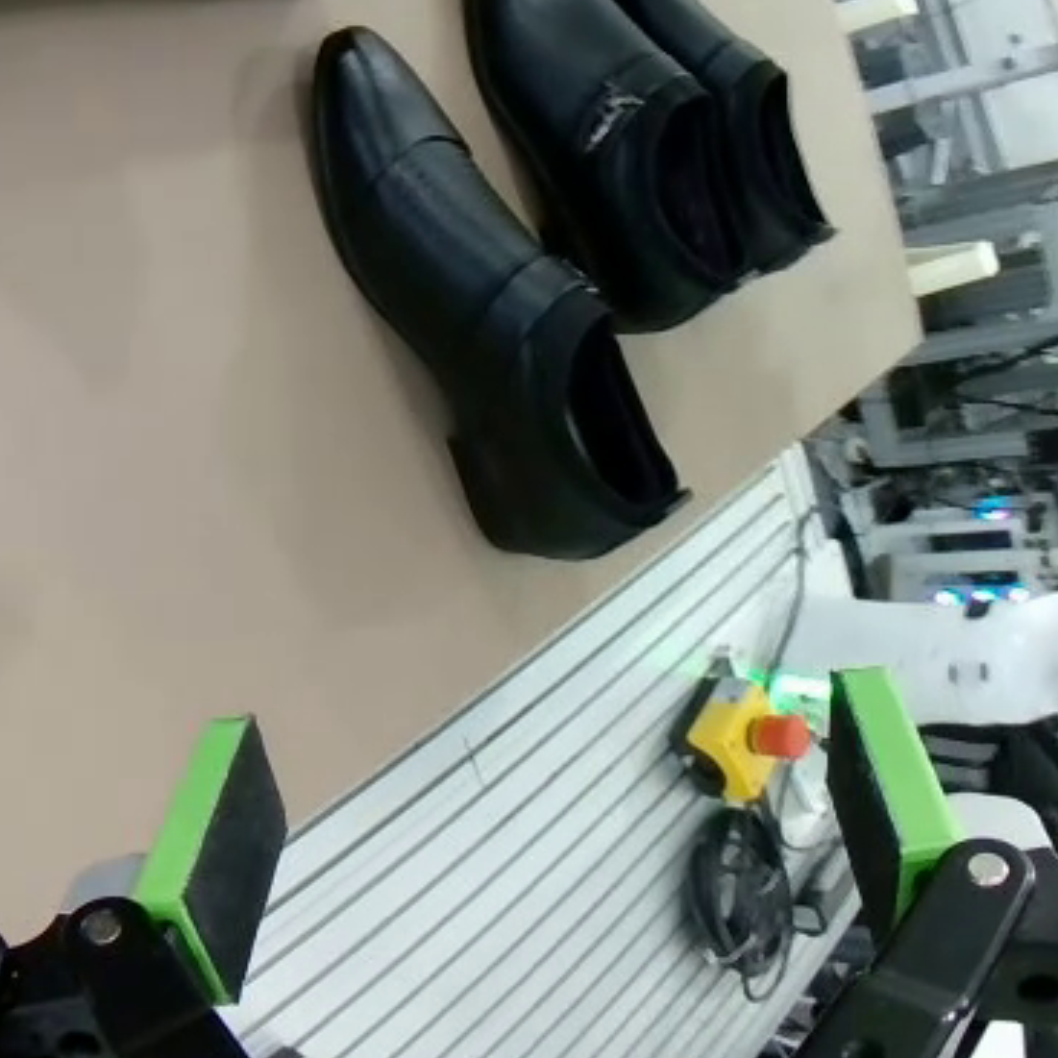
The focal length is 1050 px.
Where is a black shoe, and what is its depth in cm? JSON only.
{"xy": [563, 465], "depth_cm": 46.6}
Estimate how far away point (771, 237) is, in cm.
63.5
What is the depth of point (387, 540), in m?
0.48
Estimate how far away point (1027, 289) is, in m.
2.35
